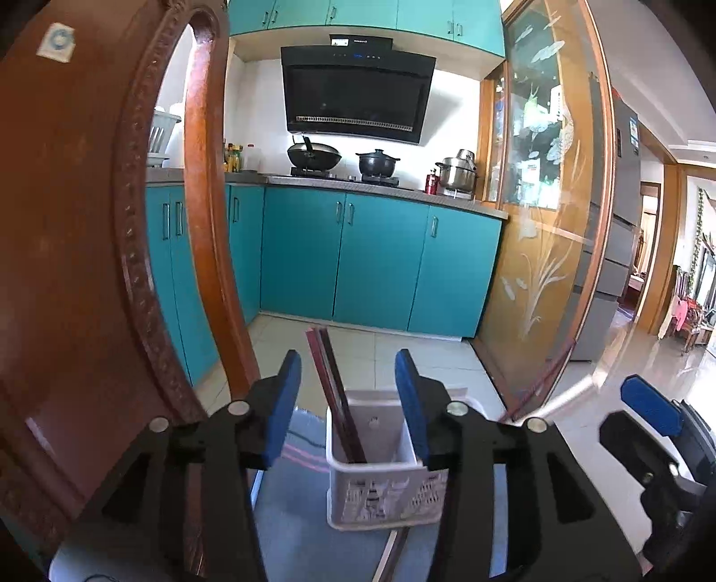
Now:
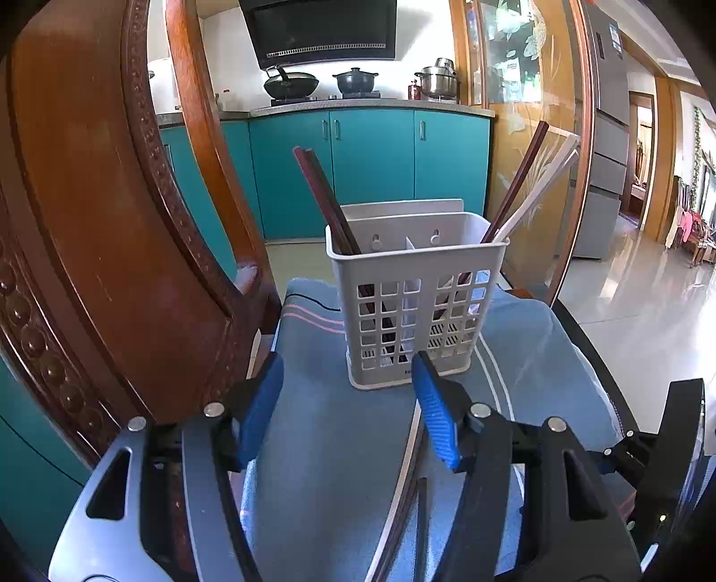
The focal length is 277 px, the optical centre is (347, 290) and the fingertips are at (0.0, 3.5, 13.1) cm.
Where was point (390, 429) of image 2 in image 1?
[358, 567]
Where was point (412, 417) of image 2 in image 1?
[380, 559]
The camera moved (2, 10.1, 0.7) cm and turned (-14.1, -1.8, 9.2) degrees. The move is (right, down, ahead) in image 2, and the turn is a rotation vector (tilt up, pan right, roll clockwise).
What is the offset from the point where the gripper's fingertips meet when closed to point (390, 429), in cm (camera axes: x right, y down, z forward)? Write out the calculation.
Match in image 1: (358, 567)
Lens distortion: too large to triangulate
Estimated depth ≈ 22.5 cm
Right of the camera ≈ 3.9 cm
Down from the camera ≈ 12.5 cm
Offset = (right, down, depth) − fingertips = (3.9, 12.5, 22.5) − (0.0, 3.5, 13.1) = (3.9, 9.0, 9.4) cm
Would closing now pinch that exact spot? no
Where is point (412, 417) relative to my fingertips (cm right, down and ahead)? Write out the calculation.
Match in image 1: (380, 559)
Lens distortion: too large to triangulate
Estimated depth ≈ 23.2 cm
Right of the camera ≈ 6.1 cm
Down from the camera ≈ 11.8 cm
Offset = (right, down, depth) − fingertips = (6.1, 11.8, 23.2) − (0.0, 3.5, 13.1) = (6.1, 8.3, 10.1) cm
Would closing now pinch that exact spot? no
